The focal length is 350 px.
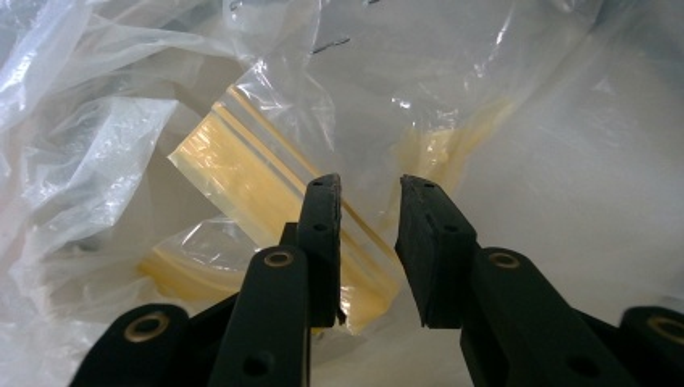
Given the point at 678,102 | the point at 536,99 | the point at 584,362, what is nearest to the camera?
the point at 584,362

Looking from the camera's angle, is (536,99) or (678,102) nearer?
(678,102)

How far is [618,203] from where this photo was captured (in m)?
0.138

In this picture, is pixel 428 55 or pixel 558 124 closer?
pixel 558 124

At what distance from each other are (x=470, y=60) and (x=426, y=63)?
21 millimetres

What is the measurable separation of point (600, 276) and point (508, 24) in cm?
11.7

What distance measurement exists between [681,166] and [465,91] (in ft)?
0.285

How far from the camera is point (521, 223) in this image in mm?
152

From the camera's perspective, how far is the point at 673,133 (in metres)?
0.129

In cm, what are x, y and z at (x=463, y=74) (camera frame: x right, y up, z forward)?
(6.0, 5.8, 17.1)

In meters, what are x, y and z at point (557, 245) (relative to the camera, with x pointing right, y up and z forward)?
(0.091, -0.022, 0.147)

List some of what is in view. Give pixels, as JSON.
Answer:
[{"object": "yellowish zip-seal plastic pouch", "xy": [266, 194]}]

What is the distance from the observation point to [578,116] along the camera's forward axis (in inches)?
5.77

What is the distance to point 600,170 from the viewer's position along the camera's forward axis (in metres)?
0.141

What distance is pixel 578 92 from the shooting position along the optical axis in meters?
0.147

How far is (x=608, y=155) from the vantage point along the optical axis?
0.140 m

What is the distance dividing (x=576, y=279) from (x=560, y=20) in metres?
0.111

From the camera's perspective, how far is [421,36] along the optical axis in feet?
0.569
